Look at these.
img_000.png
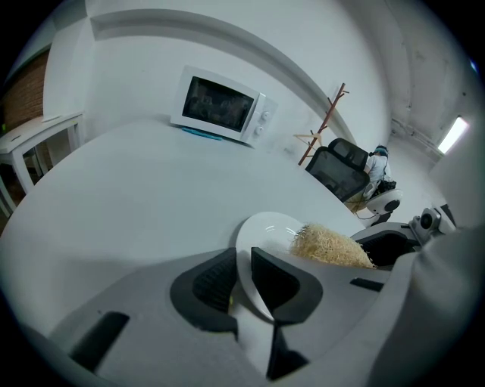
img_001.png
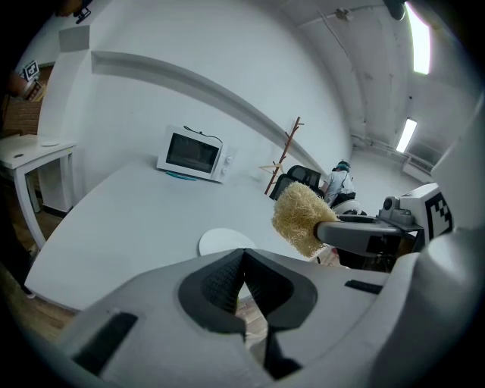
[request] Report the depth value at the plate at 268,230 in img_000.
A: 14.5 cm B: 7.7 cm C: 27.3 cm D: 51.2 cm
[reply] A
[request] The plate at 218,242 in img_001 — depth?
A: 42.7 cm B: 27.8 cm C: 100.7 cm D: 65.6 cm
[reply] B
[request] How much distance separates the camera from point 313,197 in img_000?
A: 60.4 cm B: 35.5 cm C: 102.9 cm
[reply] B
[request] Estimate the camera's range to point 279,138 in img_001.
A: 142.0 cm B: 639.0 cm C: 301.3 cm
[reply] A
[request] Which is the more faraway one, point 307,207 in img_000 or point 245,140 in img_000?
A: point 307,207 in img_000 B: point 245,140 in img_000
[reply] B
